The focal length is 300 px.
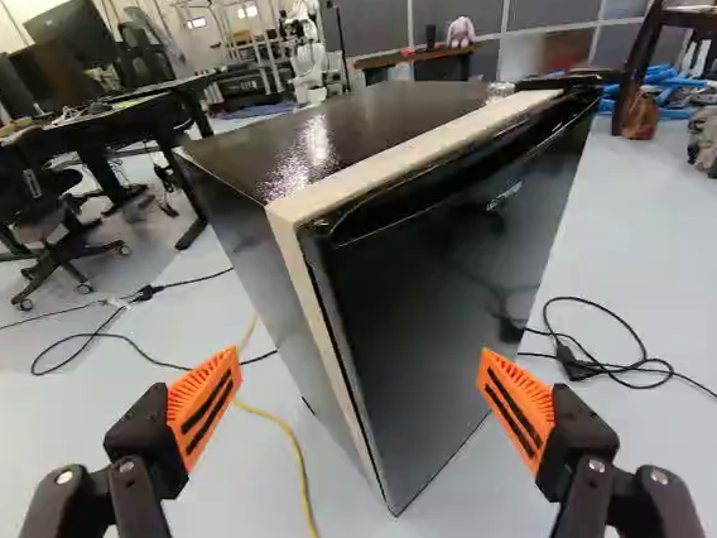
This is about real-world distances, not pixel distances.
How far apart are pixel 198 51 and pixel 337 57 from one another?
4288mm

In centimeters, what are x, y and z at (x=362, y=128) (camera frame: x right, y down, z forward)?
(0.6, -18.1, 40.4)

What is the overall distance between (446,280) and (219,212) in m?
0.318

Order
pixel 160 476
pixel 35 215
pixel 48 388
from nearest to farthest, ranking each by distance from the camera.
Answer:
pixel 160 476, pixel 48 388, pixel 35 215

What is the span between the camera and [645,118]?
7.189ft

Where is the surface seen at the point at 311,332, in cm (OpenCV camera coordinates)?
(-5.7, 7.7, 35.6)

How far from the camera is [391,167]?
0.282 m

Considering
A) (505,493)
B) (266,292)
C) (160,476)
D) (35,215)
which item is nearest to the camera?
(160,476)

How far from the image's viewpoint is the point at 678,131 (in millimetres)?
2314

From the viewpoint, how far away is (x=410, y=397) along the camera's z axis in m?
0.420

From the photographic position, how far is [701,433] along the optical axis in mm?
729

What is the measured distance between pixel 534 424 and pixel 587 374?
1053 millimetres

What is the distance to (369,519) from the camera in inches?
26.47

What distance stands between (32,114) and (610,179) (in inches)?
135.54

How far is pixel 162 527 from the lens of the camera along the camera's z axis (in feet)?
0.268

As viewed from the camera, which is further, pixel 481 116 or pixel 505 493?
pixel 505 493

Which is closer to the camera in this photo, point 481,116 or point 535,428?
point 535,428

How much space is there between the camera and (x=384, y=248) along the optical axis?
25.4 cm

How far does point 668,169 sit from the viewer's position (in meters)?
1.869

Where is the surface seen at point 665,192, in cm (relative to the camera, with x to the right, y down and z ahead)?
(171.7, -42.7, 166.8)

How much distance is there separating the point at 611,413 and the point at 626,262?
2.570 feet

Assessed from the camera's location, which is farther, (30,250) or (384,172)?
(30,250)

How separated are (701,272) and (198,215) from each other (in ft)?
8.949
